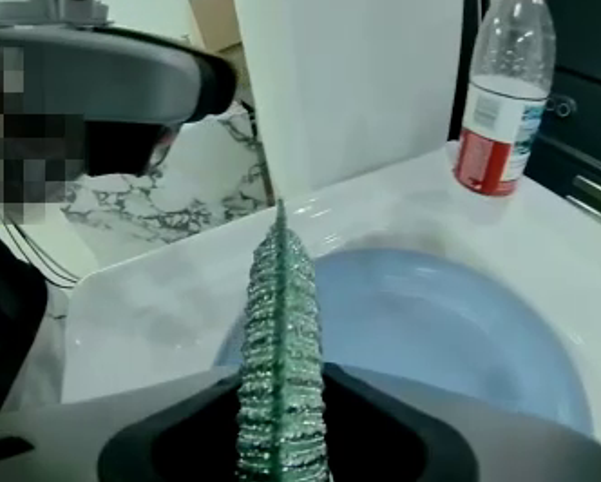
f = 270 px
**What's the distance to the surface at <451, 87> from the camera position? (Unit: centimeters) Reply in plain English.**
In camera coordinates, the surface at <451, 87> has a depth of 32.8 centimetres.

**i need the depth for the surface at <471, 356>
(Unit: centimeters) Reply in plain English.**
The surface at <471, 356> has a depth from the camera of 17.1 centimetres.

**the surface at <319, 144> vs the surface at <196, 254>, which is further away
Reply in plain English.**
Of the surface at <319, 144> and the surface at <196, 254>, the one sitting further away is the surface at <319, 144>.

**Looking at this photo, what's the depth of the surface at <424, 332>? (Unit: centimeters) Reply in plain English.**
The surface at <424, 332> lies at roughly 19.0 centimetres from the camera.

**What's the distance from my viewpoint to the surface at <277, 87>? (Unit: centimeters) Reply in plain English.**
The estimated depth of the surface at <277, 87> from the camera is 30.6 centimetres.

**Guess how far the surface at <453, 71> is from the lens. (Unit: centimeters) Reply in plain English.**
The estimated depth of the surface at <453, 71> from the camera is 31.2 centimetres.

